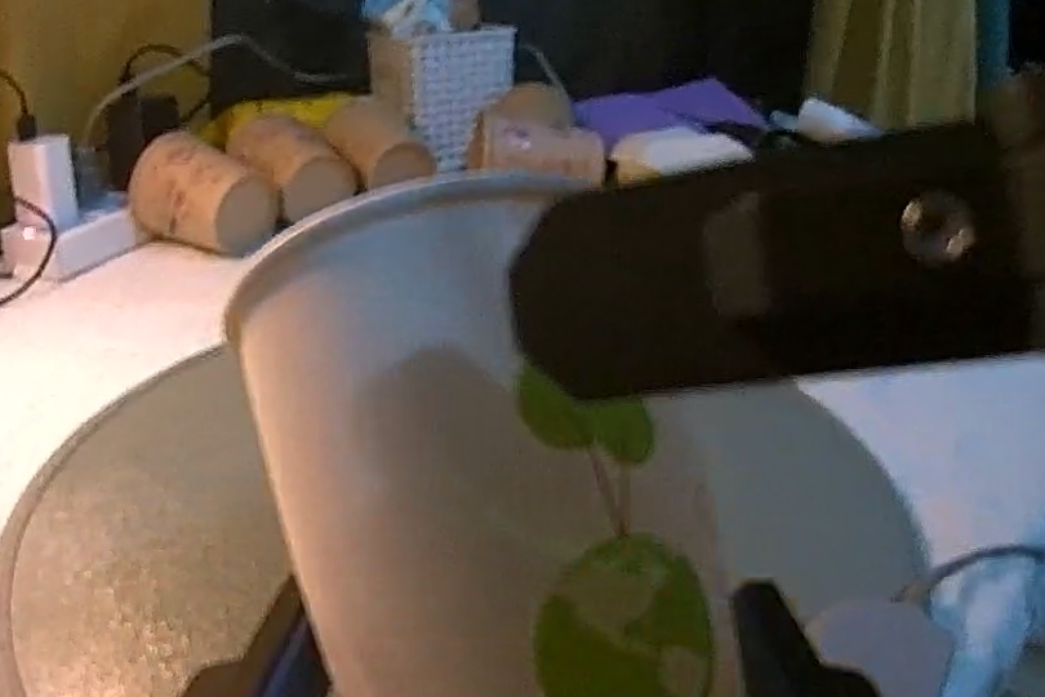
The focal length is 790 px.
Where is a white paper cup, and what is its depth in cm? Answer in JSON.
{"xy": [505, 558], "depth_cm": 8.4}
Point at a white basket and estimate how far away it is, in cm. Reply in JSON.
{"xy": [434, 80], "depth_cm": 58.5}
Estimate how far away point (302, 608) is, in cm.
10.1
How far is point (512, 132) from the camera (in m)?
0.497
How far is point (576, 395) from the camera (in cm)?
7.1
